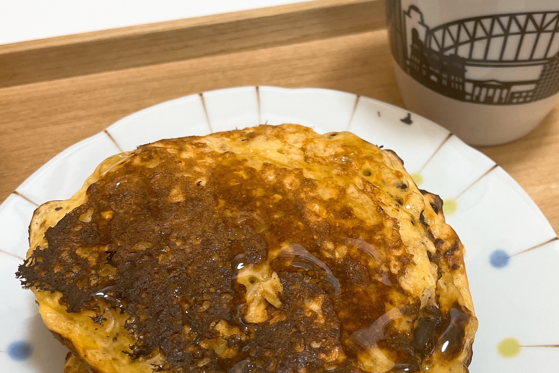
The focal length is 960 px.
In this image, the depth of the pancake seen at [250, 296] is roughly 26.6cm.
